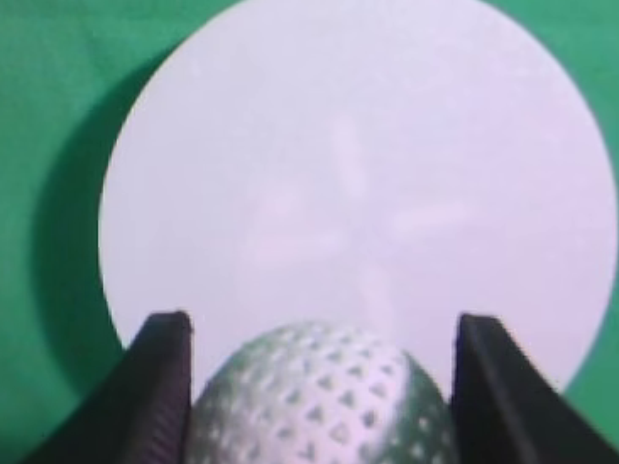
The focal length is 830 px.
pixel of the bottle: Not in this picture.
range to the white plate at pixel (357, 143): 18.8cm.
